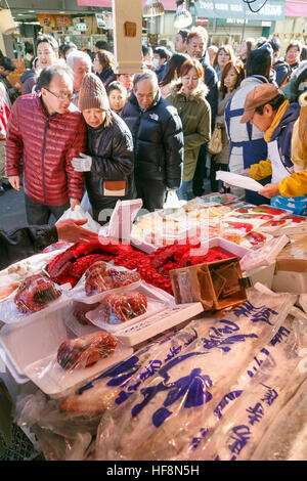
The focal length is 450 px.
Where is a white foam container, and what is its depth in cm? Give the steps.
Location: (152, 309)
Edge pixels: (94, 324), (170, 295)
Span in pixels = sqrt((170 - 94)^2 + (324 - 295)^2) = 81 px
True span: about 20.8 cm
Distance = focal length * true span / span in pixels = 450 * 20.8 / 81 = 115.6 cm
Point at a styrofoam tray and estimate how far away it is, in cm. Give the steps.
Location: (70, 378)
Edge pixels: (32, 381), (132, 352)
Span in pixels = sqrt((132 - 32)^2 + (381 - 352)^2) = 104 px
True span: about 21.2 cm
Distance = focal length * true span / span in pixels = 450 * 21.2 / 104 = 91.7 cm
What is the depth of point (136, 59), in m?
1.54
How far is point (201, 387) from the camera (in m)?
0.89
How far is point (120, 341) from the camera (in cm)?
100.6
